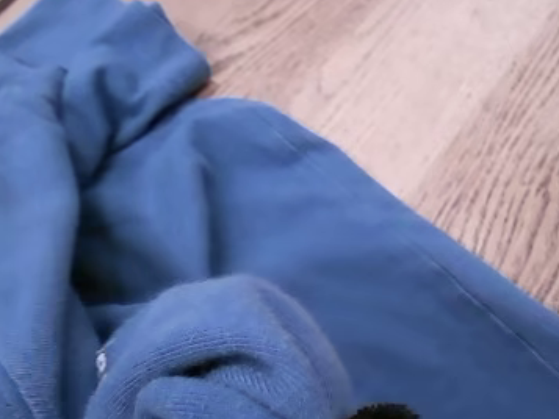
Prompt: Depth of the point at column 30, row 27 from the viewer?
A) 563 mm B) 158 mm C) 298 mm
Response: C) 298 mm

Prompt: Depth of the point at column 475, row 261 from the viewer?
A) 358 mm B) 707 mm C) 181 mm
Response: C) 181 mm

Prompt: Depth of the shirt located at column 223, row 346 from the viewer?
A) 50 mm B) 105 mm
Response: B) 105 mm

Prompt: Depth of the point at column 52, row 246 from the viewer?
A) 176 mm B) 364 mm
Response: A) 176 mm

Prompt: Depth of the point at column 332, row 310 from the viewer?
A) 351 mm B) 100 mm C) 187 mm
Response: C) 187 mm

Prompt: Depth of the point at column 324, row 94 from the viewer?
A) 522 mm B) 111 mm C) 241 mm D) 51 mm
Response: C) 241 mm

